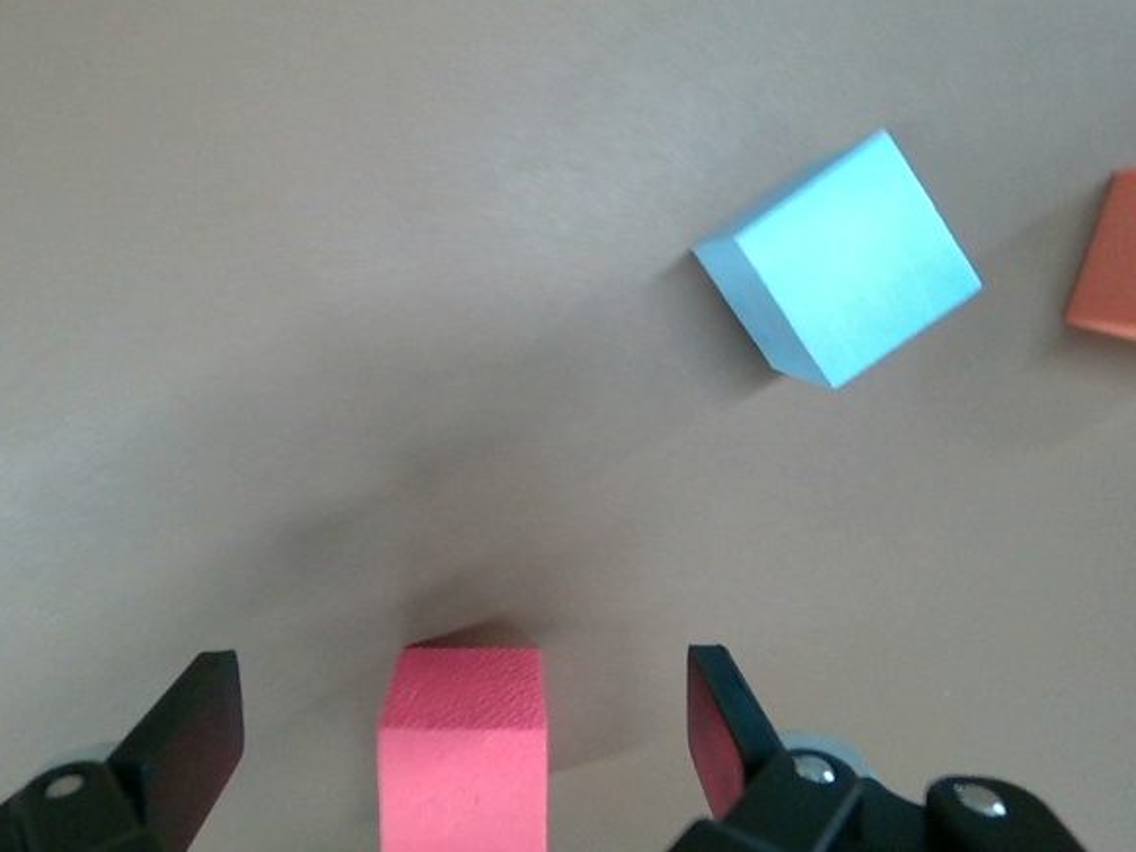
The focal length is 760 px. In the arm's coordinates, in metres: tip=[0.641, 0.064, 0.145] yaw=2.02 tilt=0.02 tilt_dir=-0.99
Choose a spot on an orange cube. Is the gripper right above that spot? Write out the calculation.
Orange cube: at (1105, 258)
Where the gripper would land: (492, 489)
Gap right in the picture ~ 0.237 m
Gap up in the picture ~ 0.090 m
Picture right, in the arm's axes = (cos(yaw), sin(yaw)) = (cos(2.02), sin(2.02)) = (-0.434, 0.901)
Picture up, in the arm's axes = (-sin(yaw), cos(yaw)) = (-0.901, -0.434)
Move = gap right * picture right + gap up * picture up = 0.237 * (-0.434, 0.901) + 0.090 * (-0.901, -0.434) = (-0.184, 0.174) m
Goal = tip + move = (0.641, 0.064) + (-0.184, 0.174) = (0.457, 0.238) m
Distance to move = sqrt((-0.184)**2 + 0.174**2) = 0.253 m
Lined up (within 0.02 m)? 0.253 >= 0.02, so no
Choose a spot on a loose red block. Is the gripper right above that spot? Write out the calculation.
Loose red block: at (466, 745)
Where the gripper would land: (492, 489)
Gap right in the picture ~ -0.009 m
Gap up in the picture ~ -0.079 m
Picture right, in the arm's axes = (cos(yaw), sin(yaw)) = (cos(2.02), sin(2.02)) = (-0.434, 0.901)
Picture up, in the arm's axes = (-sin(yaw), cos(yaw)) = (-0.901, -0.434)
Move = gap right * picture right + gap up * picture up = -0.009 * (-0.434, 0.901) + (-0.079) * (-0.901, -0.434) = (0.075, 0.026) m
Goal = tip + move = (0.641, 0.064) + (0.075, 0.026) = (0.716, 0.090) m
Distance to move = sqrt(0.075**2 + 0.026**2) = 0.079 m
Lined up (within 0.02 m)? 0.079 >= 0.02, so no
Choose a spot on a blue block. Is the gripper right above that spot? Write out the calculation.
Blue block: at (837, 260)
Where the gripper would land: (492, 489)
Gap right in the picture ~ 0.114 m
Gap up in the picture ~ 0.089 m
Picture right, in the arm's axes = (cos(yaw), sin(yaw)) = (cos(2.02), sin(2.02)) = (-0.434, 0.901)
Picture up, in the arm's axes = (-sin(yaw), cos(yaw)) = (-0.901, -0.434)
Move = gap right * picture right + gap up * picture up = 0.114 * (-0.434, 0.901) + 0.089 * (-0.901, -0.434) = (-0.130, 0.064) m
Goal = tip + move = (0.641, 0.064) + (-0.130, 0.064) = (0.511, 0.128) m
Distance to move = sqrt((-0.130)**2 + 0.064**2) = 0.145 m
Lined up (within 0.02 m)? 0.145 >= 0.02, so no
